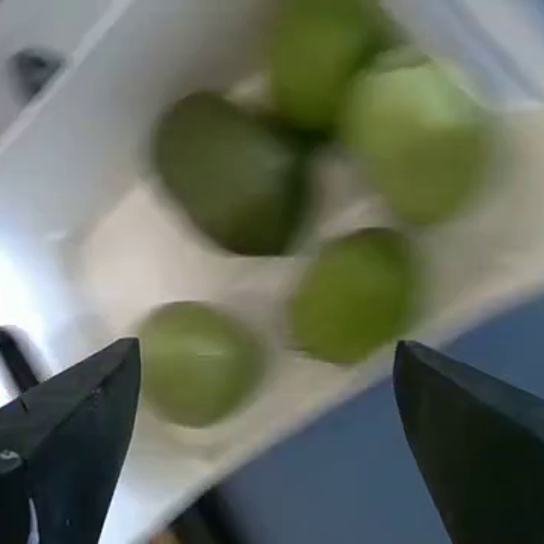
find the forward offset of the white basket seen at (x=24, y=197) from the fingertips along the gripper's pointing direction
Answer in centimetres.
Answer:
10.4 centimeters.
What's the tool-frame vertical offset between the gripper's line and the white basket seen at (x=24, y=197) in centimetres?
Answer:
1.8 centimeters up.
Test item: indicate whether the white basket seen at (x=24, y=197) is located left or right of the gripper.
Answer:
Left.
